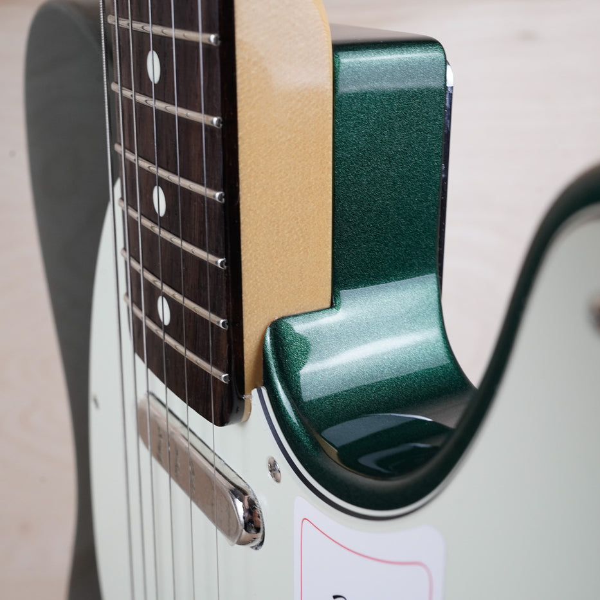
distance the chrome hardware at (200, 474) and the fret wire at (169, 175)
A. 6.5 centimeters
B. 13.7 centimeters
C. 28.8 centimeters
A
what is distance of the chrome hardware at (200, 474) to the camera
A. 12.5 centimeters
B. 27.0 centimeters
B
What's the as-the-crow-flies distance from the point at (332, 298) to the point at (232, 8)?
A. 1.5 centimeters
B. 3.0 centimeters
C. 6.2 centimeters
C
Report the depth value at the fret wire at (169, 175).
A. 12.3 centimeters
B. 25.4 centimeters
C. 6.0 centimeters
B
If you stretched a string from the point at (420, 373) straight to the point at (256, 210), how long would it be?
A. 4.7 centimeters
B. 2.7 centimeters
A
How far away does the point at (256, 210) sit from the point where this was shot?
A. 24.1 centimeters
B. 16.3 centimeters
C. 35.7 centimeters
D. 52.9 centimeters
A
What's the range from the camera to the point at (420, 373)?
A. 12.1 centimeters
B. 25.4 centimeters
B
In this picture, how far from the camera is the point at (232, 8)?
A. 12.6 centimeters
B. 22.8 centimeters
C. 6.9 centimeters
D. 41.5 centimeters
B
